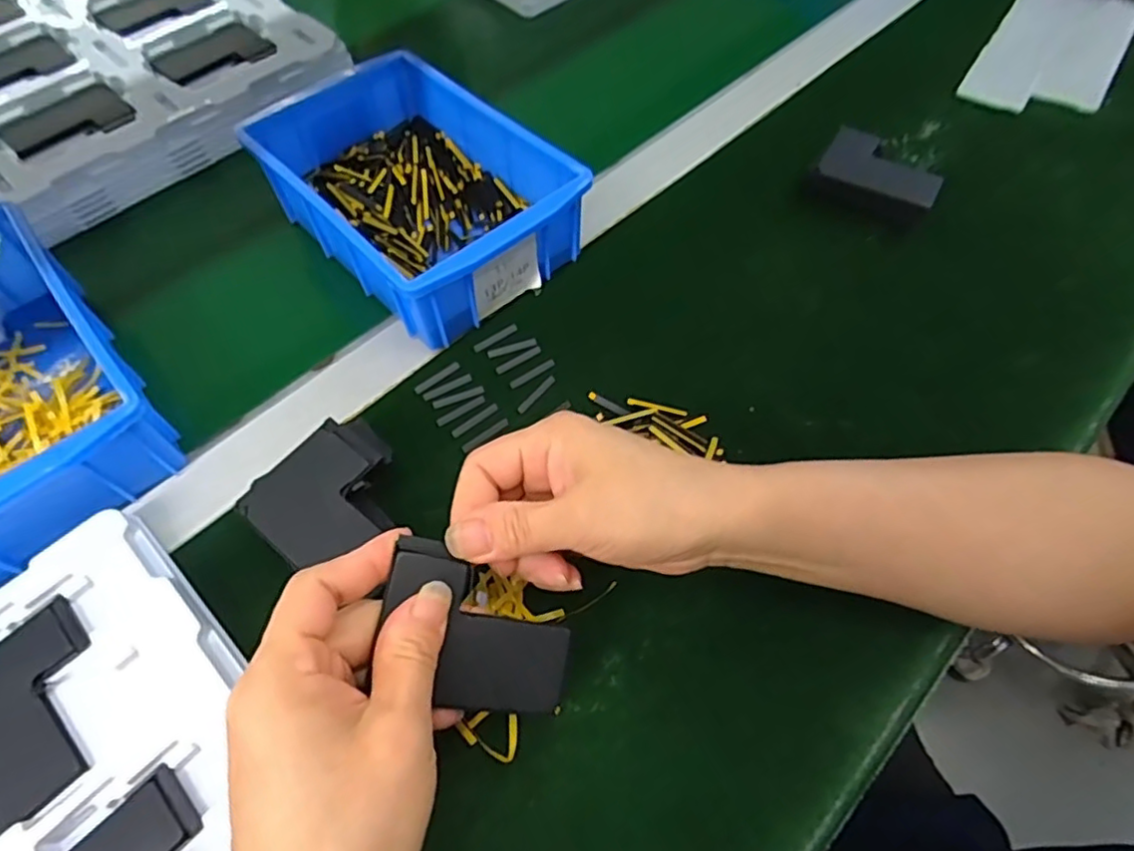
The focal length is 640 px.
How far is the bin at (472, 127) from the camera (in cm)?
41.2
